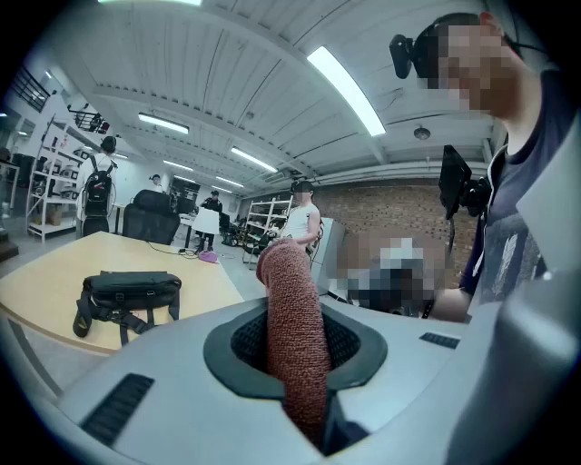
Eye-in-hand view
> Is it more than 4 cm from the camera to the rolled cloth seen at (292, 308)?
yes
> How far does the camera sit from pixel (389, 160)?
219 cm
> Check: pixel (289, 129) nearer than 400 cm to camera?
yes
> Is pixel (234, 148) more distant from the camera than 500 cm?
no
